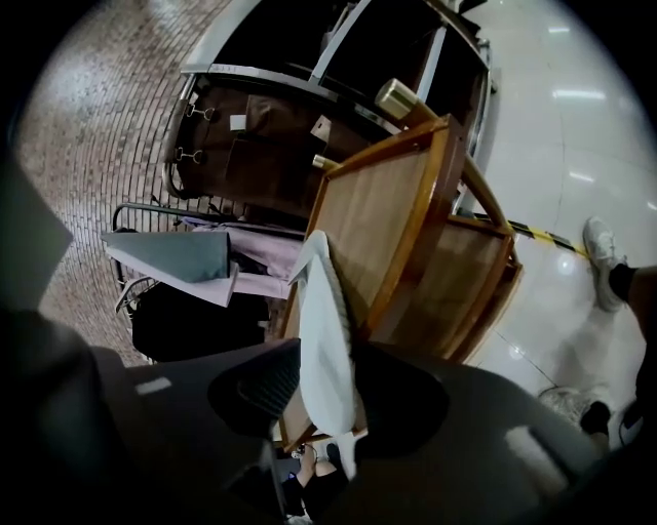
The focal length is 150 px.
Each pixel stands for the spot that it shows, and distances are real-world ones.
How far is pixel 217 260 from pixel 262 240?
14.1 centimetres

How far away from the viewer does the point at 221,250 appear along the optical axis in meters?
0.32

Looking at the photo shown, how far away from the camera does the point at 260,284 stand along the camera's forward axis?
522mm

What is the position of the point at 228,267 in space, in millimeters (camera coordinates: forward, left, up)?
(335, 245, -12)

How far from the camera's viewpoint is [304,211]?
0.41 m

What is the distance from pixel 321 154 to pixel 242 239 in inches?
12.37

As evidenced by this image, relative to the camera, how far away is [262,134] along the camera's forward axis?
24.6 cm

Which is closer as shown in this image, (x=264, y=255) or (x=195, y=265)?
(x=195, y=265)

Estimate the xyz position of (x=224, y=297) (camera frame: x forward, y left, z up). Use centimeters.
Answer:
(35.8, 27.9, -9.5)

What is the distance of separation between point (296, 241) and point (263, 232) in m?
0.11

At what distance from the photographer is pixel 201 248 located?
1.007ft

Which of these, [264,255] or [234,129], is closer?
[234,129]

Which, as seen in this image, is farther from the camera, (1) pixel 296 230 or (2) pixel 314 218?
(1) pixel 296 230

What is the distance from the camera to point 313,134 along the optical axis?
0.29 m

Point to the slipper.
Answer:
(326, 337)

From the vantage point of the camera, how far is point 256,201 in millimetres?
367

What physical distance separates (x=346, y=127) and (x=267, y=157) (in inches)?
7.70

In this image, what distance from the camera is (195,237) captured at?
305 millimetres
